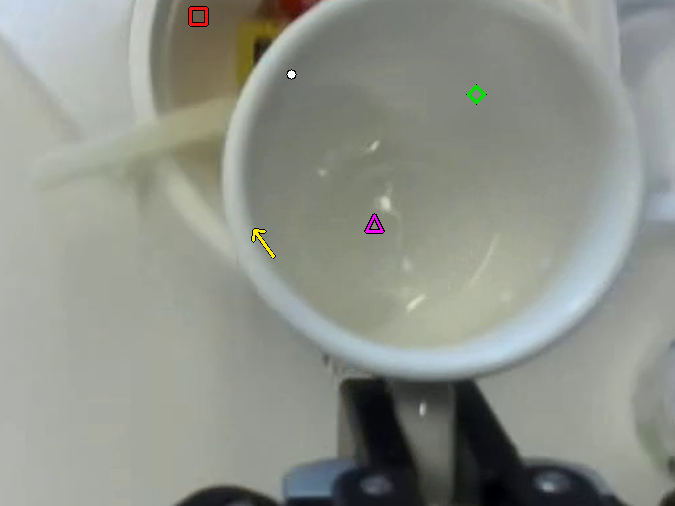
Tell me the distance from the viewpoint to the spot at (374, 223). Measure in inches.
7.3

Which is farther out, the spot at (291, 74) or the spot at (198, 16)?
spot at (198, 16)

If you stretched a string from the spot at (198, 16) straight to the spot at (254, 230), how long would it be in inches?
7.2

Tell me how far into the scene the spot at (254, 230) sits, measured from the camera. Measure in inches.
6.1

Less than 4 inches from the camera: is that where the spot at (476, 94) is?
no

